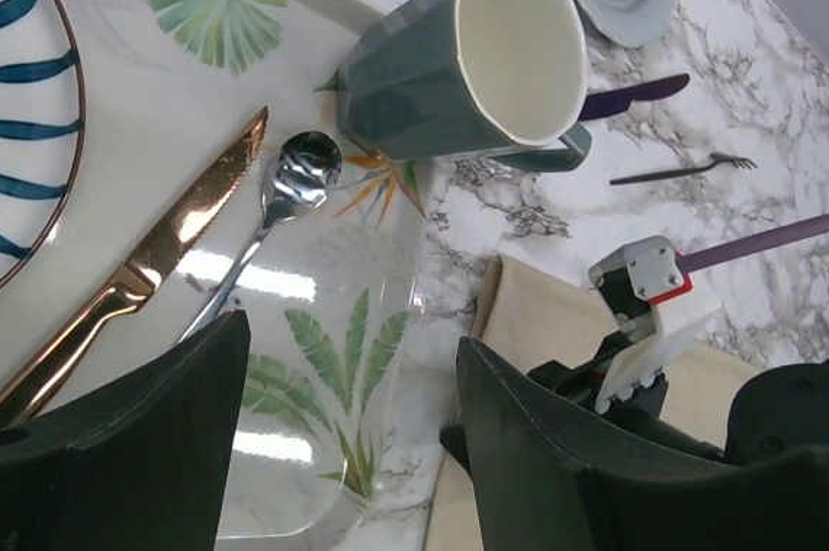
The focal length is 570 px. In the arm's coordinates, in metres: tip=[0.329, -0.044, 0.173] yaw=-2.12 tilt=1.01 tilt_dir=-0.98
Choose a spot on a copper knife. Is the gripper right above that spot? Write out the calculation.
Copper knife: at (170, 239)
Going straight down, the gripper lands at: (186, 320)
Offset right in the image ≈ -0.008 m
Offset up in the image ≈ 0.038 m
Image right, in the arm's axes = (cos(yaw), sin(yaw)) = (cos(-2.12), sin(-2.12)) = (-0.522, -0.853)
Image up, in the arm's axes = (-sin(yaw), cos(yaw)) = (0.853, -0.522)
Move = offset right × image right + offset up × image up = -0.008 × (-0.522, -0.853) + 0.038 × (0.853, -0.522) = (0.037, -0.013) m
Target = tip + move = (0.329, -0.044) + (0.037, -0.013) = (0.366, -0.057) m
Length of the move = √(0.037² + (-0.013)²) = 0.039 m
Lined up (within 0.02 m)? 0.039 ≥ 0.02, so no
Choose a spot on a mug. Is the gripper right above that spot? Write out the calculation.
Mug: at (492, 63)
Going straight down, the gripper lands at: (186, 320)
Offset right in the image ≈ 0.115 m
Offset up in the image ≈ 0.120 m
Image right, in the arm's axes = (cos(yaw), sin(yaw)) = (cos(-2.12), sin(-2.12)) = (-0.522, -0.853)
Image up, in the arm's axes = (-sin(yaw), cos(yaw)) = (0.853, -0.522)
Move = offset right × image right + offset up × image up = 0.115 × (-0.522, -0.853) + 0.120 × (0.853, -0.522) = (0.042, -0.161) m
Target = tip + move = (0.329, -0.044) + (0.042, -0.161) = (0.371, -0.205) m
Length of the move = √(0.042² + (-0.161)²) = 0.166 m
Lined up (within 0.02 m)? 0.166 ≥ 0.02, so no
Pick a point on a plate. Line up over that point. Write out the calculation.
Plate: at (632, 15)
Going straight down, the gripper lands at: (186, 320)
Offset right in the image ≈ 0.345 m
Offset up in the image ≈ 0.231 m
Image right, in the arm's axes = (cos(yaw), sin(yaw)) = (cos(-2.12), sin(-2.12)) = (-0.522, -0.853)
Image up, in the arm's axes = (-sin(yaw), cos(yaw)) = (0.853, -0.522)
Move = offset right × image right + offset up × image up = 0.345 × (-0.522, -0.853) + 0.231 × (0.853, -0.522) = (0.017, -0.415) m
Target = tip + move = (0.329, -0.044) + (0.017, -0.415) = (0.346, -0.459) m
Length of the move = √(0.017² + (-0.415)²) = 0.415 m
Lined up before the move (within 0.02 m)? 0.415 ≥ 0.02, so no
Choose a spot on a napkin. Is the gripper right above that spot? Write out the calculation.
Napkin: at (537, 319)
Going straight down, the gripper lands at: (186, 320)
Offset right in the image ≈ 0.257 m
Offset up in the image ≈ -0.009 m
Image right, in the arm's axes = (cos(yaw), sin(yaw)) = (cos(-2.12), sin(-2.12)) = (-0.522, -0.853)
Image up, in the arm's axes = (-sin(yaw), cos(yaw)) = (0.853, -0.522)
Move = offset right × image right + offset up × image up = 0.257 × (-0.522, -0.853) + (-0.009) × (0.853, -0.522) = (-0.142, -0.215) m
Target = tip + move = (0.329, -0.044) + (-0.142, -0.215) = (0.187, -0.259) m
Length of the move = √((-0.142)² + (-0.215)²) = 0.258 m
Lined up (within 0.02 m)? 0.258 ≥ 0.02, so no
